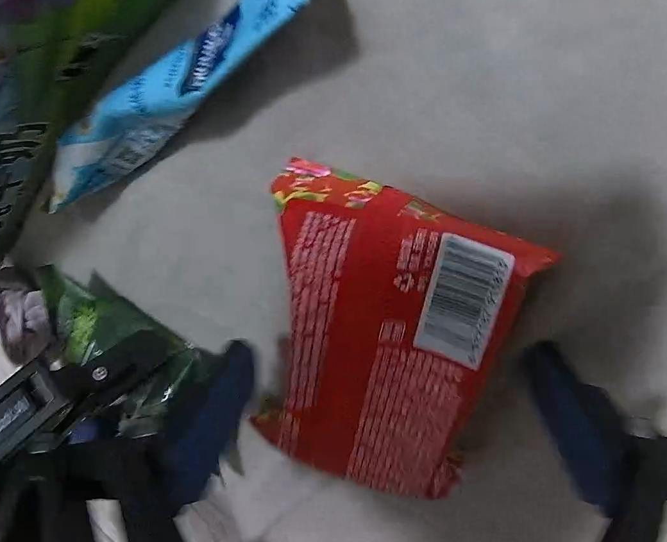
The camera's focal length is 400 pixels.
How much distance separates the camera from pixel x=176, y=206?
137 millimetres
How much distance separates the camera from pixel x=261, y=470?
167 millimetres
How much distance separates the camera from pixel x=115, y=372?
118 millimetres
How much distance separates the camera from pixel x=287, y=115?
109 millimetres
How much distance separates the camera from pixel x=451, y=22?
84 millimetres
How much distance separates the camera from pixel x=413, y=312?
91 millimetres
